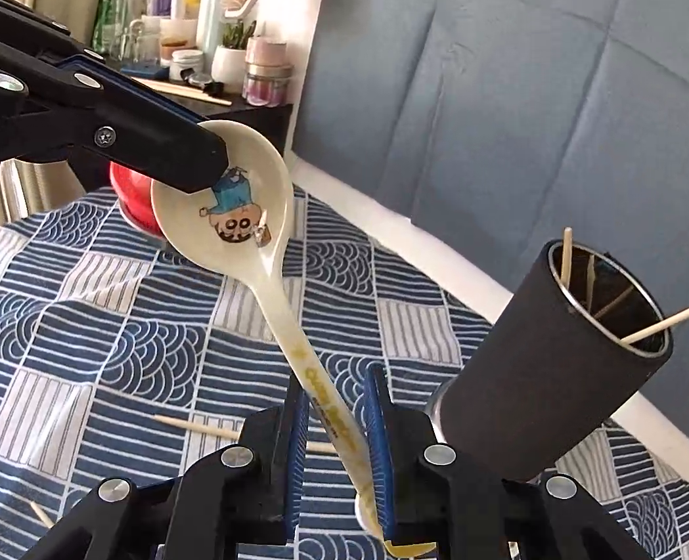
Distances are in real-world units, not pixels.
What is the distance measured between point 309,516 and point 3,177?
679 millimetres

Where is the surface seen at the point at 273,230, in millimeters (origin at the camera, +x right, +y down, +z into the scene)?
(-20, -14, 113)

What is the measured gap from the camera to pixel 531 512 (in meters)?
0.07

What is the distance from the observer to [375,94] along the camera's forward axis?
47.6cm

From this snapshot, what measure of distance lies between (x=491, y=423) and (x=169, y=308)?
10.27 inches

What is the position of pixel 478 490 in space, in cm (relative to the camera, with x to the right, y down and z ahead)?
(2.6, 4.1, 6.8)

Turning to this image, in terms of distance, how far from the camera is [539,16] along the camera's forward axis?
0.30 meters

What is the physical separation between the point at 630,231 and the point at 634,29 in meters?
0.20

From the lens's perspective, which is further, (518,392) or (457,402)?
(457,402)

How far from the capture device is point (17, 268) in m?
0.29

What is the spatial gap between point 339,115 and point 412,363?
360 mm

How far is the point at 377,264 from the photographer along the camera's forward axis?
1.404ft

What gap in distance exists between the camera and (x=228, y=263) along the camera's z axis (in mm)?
111

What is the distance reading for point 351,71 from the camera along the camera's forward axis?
0.49m

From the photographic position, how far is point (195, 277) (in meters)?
0.34

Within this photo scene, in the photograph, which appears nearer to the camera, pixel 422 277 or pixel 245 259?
pixel 245 259

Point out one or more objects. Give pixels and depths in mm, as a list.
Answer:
- black utensil holder (548, 367): 196 mm
- spoon (259, 249): 113 mm
